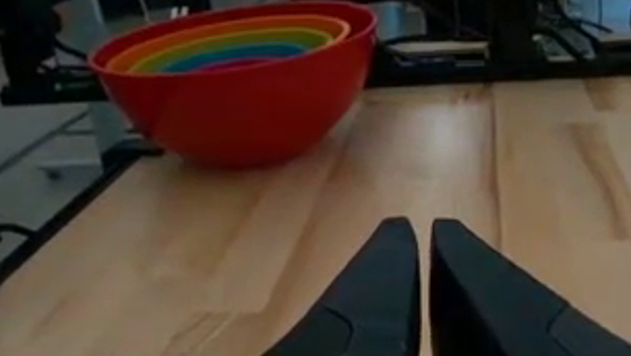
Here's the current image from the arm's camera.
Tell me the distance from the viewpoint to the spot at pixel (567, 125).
58.0 cm

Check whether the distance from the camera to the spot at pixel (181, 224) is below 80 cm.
Yes

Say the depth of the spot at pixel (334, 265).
43.4 cm

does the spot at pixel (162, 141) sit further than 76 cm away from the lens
No

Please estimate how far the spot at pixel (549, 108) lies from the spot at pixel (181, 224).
35.4 cm

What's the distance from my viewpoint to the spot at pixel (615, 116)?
57.9 cm

